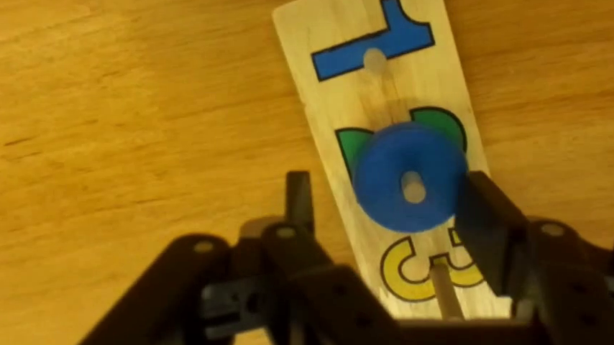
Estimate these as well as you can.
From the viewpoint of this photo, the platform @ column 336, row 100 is 7 inches away.
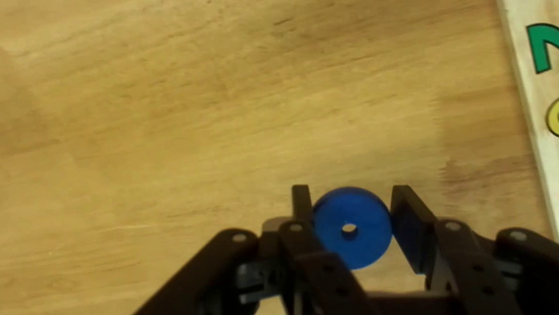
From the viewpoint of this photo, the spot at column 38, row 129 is 12 inches away.
